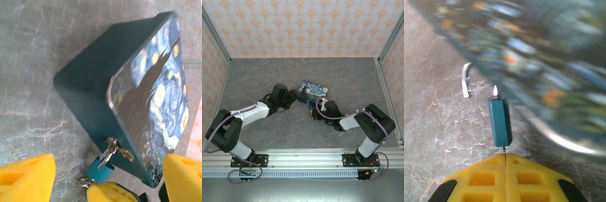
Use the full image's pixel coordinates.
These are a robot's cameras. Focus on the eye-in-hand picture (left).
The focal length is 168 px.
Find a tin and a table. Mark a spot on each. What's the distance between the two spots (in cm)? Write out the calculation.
Tin: at (96, 95), depth ≈ 11.9 cm
Table: at (16, 61), depth ≈ 13.4 cm
Difference across the image ≈ 7.2 cm
Depth difference = 13.4 - 11.9 = 1.5 cm
Distance = sqrt(difference across the image^2 + depth difference^2) = sqrt(7.2^2 + 1.5^2) = 7.4 cm
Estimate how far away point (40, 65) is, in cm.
15.0
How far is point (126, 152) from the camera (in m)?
0.16
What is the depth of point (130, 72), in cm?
12.7
